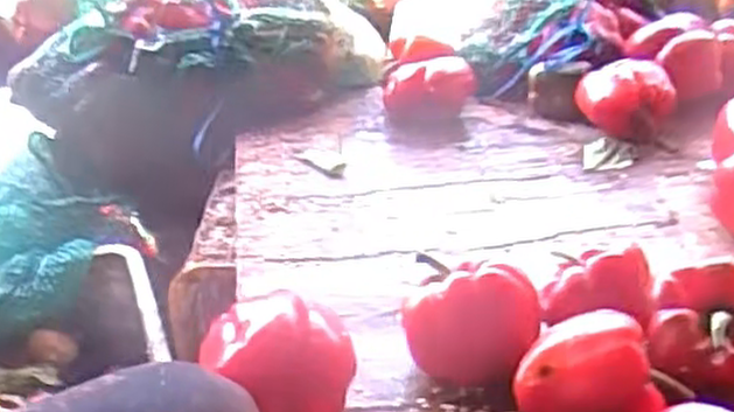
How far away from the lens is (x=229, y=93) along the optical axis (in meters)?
1.093

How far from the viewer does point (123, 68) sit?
1.062 m

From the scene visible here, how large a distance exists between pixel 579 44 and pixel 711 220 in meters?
0.307

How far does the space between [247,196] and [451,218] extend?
0.216m

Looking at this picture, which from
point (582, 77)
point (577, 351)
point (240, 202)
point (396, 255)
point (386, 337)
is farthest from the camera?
point (582, 77)

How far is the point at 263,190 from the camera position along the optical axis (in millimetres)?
930

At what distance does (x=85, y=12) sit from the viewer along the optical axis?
109.7 centimetres

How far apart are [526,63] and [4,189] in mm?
657

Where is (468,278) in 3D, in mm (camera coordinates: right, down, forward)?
(73, 53, 654)

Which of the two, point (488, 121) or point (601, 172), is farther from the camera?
point (488, 121)

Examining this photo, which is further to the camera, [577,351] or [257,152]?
[257,152]

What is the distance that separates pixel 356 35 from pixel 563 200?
1.435 feet

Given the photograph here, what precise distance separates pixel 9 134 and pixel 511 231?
108.5 cm

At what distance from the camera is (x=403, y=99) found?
1.104 m

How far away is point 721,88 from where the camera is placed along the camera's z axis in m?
1.081

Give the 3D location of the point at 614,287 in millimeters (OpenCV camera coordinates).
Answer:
(183, 61, 678)

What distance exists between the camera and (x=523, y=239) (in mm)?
861

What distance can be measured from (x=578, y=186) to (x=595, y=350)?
378 mm

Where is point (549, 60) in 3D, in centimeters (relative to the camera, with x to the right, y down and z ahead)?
(21.7, -17.5, 110.6)

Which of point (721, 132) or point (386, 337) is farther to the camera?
point (721, 132)

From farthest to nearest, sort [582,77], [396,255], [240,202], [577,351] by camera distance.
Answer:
[582,77]
[240,202]
[396,255]
[577,351]

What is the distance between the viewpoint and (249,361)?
577mm

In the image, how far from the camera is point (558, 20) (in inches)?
44.58
